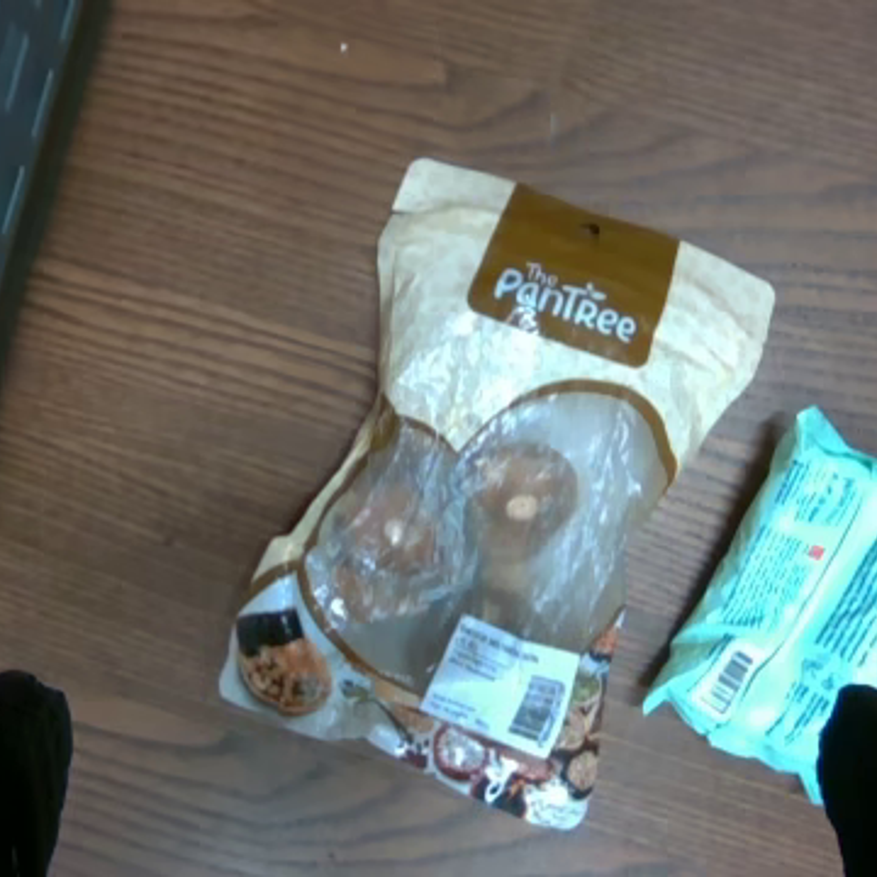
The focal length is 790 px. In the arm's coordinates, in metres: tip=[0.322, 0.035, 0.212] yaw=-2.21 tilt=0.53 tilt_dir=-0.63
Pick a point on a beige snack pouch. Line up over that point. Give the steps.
Beige snack pouch: pixel (493, 464)
Spot straight below the gripper: (435, 576)
Error right in the image: about 0.020 m
Error up in the image: about 0.040 m
Image right, in the arm's axes = (cos(yaw), sin(yaw)) = (cos(-2.21), sin(-2.21)) = (-0.597, -0.803)
Image up, in the arm's axes = (-sin(yaw), cos(yaw)) = (0.803, -0.597)
Move = error right * image right + error up * image up = 0.020 * (-0.597, -0.803) + 0.040 * (0.803, -0.597) = (0.020, -0.040) m
Goal = tip + move = (0.322, 0.035) + (0.020, -0.040) = (0.342, -0.005) m
Length of the move = sqrt(0.020^2 + (-0.040)^2) = 0.045 m
Lined up already (within 0.02 m)? 0.045 >= 0.02, so no
